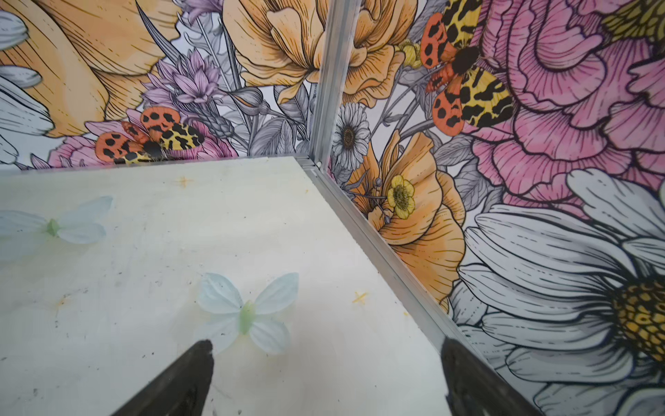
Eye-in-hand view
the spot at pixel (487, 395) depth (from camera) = 6.9 cm
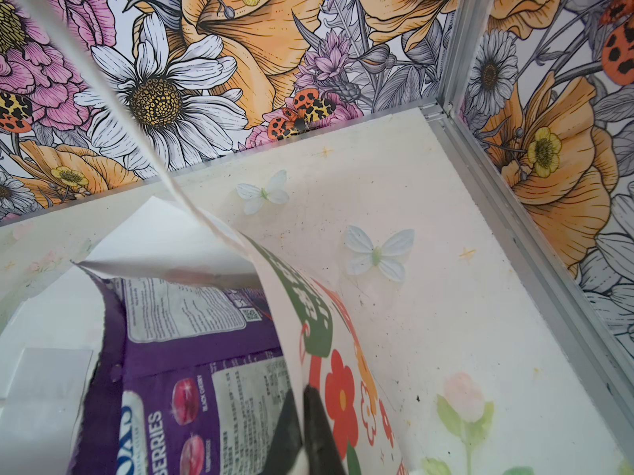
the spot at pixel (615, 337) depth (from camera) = 34.7 cm
